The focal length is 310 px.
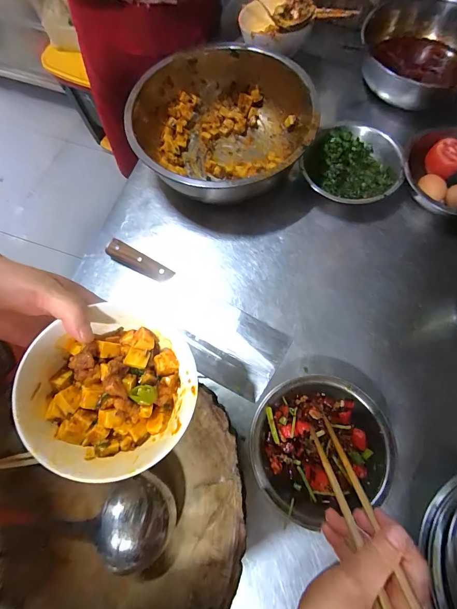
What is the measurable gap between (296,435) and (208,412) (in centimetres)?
13.9

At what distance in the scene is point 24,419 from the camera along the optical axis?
0.24m

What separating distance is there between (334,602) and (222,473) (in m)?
0.14

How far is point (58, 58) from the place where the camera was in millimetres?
1191

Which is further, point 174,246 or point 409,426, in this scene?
point 174,246

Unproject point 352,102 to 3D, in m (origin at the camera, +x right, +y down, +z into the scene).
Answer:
(0.253, -0.414, 0.646)

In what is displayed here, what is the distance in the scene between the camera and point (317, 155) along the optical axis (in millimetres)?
550

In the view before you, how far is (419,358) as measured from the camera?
1.522 ft

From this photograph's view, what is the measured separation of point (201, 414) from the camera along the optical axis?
354 mm

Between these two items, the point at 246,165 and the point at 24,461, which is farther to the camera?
the point at 246,165

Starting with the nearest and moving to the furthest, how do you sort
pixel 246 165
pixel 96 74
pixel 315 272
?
1. pixel 315 272
2. pixel 246 165
3. pixel 96 74

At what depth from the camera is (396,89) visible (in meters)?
0.59

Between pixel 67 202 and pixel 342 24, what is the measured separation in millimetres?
1590

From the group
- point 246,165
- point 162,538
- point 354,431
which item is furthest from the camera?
point 246,165

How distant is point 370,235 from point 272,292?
0.20 meters

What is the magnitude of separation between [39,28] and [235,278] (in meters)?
1.64

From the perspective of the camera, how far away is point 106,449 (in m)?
0.27

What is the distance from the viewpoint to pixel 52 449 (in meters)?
0.25

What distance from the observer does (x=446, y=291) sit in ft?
1.62

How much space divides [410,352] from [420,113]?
47.5 cm

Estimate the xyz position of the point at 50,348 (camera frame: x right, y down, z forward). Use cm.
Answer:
(-15.6, 3.9, 27.5)

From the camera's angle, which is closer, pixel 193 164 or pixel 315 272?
pixel 315 272

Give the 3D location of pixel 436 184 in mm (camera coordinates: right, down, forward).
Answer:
(341, -198, 517)
